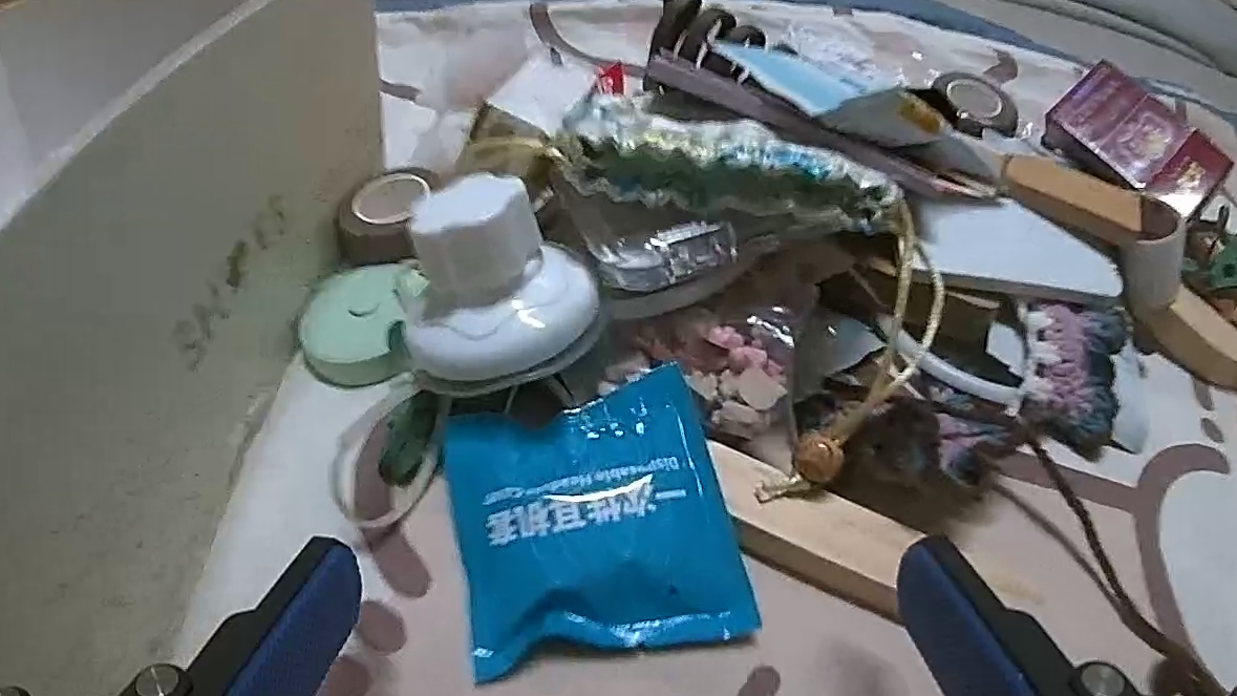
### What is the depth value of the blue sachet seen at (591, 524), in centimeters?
Around 13.5 centimeters.

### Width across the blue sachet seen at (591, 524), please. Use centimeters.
Around 6.2 centimeters.

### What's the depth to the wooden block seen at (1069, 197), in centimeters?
Around 17.8 centimeters.

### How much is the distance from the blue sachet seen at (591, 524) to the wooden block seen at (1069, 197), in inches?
Around 7.4 inches.

